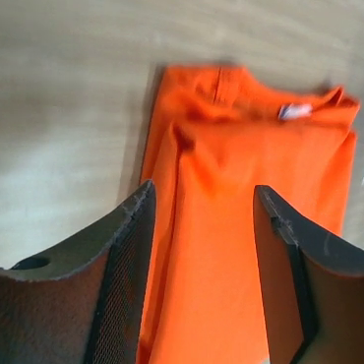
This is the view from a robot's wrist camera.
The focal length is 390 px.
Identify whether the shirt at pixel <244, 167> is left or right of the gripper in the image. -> right
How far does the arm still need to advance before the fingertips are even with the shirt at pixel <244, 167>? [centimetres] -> 5.8 centimetres
